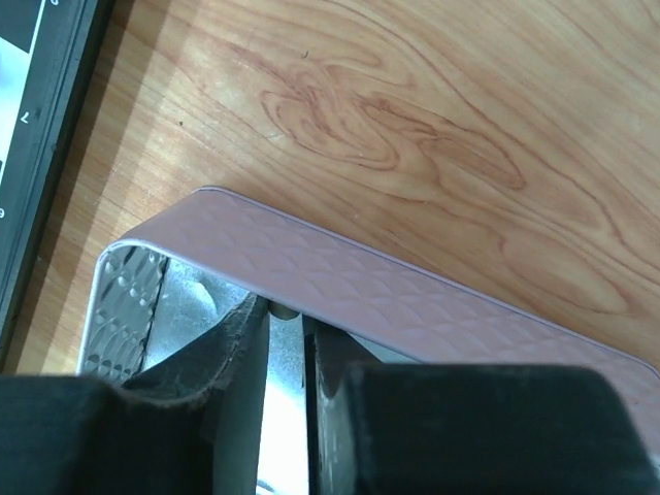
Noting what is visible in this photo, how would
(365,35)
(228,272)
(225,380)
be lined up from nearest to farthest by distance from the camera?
(225,380), (228,272), (365,35)

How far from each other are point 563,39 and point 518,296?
0.075 metres

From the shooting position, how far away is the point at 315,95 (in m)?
0.133

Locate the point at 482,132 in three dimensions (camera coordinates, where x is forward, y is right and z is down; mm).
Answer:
(130, 44, -33)

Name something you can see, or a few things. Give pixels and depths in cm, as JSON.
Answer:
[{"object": "tin", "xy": [406, 299], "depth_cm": 12.6}]

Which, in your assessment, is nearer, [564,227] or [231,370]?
[231,370]

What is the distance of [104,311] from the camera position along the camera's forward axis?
118mm

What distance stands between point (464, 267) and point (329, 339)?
66mm

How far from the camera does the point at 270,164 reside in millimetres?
142

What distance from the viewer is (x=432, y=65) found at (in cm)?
12.6

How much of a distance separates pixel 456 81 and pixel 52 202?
0.462ft

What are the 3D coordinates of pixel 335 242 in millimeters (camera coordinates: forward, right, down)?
(142, 2, -2)

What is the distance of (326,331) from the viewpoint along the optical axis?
10.2cm

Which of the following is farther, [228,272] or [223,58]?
[223,58]

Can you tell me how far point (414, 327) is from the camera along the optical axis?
0.114 meters

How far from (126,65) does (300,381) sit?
125 mm

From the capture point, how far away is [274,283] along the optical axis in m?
0.107

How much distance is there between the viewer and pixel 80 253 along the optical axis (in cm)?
16.4
